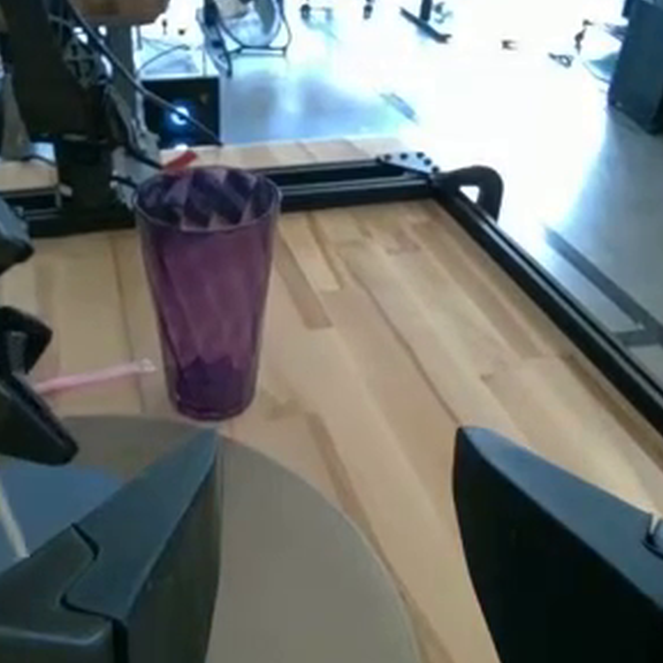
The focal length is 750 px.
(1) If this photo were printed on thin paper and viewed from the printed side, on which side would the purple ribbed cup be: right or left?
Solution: Left
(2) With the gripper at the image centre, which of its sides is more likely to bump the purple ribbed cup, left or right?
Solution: Left
